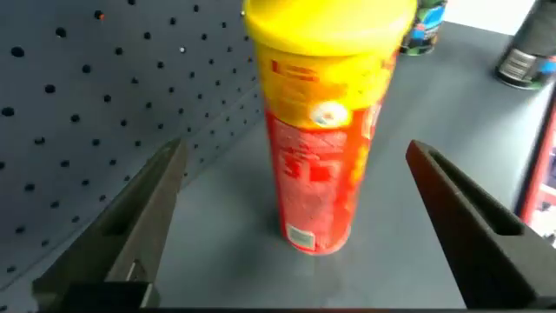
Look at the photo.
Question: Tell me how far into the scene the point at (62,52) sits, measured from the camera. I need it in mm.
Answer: around 203 mm

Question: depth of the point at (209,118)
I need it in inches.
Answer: around 13.0 in

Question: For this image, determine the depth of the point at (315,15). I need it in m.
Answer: around 0.113 m

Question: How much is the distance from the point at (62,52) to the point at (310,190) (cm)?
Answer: around 20.1 cm

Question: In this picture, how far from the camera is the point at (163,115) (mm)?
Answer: around 283 mm

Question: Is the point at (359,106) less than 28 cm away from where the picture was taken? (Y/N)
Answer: Y

